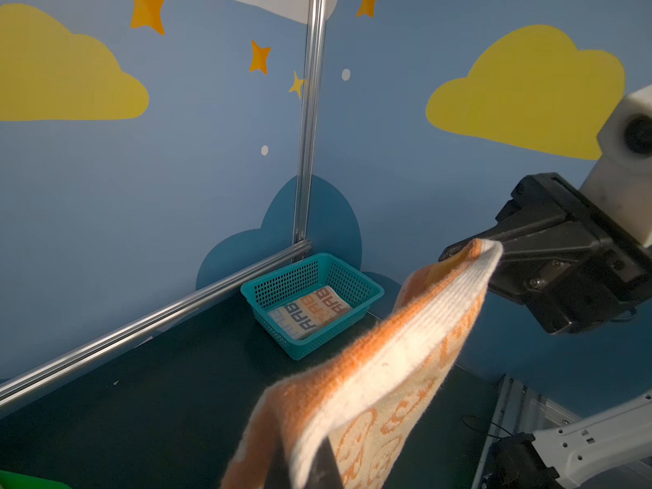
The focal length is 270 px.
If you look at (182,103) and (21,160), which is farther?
(182,103)

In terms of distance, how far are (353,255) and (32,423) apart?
81.6 centimetres

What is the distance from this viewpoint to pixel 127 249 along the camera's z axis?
0.550 metres

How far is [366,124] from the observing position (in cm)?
73.2

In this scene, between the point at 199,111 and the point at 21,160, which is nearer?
the point at 21,160

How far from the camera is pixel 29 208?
1.309 ft

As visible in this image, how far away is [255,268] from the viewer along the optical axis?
2.721 feet

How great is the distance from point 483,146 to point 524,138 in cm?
6.5

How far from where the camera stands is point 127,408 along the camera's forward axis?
490 mm

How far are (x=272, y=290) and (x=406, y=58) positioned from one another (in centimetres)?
62.0

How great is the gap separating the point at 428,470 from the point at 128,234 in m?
0.741

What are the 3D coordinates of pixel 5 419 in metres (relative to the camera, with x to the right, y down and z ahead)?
(-0.598, 0.302, 0.432)

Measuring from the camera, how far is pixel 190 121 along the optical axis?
1.845ft

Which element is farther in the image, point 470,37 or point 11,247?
point 470,37

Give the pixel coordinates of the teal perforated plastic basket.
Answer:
(296,277)

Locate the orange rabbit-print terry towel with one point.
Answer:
(378, 377)

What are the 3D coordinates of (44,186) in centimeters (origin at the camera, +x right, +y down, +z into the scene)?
(-45.8, -8.9, 40.5)

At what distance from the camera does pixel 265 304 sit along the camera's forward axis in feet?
2.541

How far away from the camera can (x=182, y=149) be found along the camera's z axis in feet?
1.866
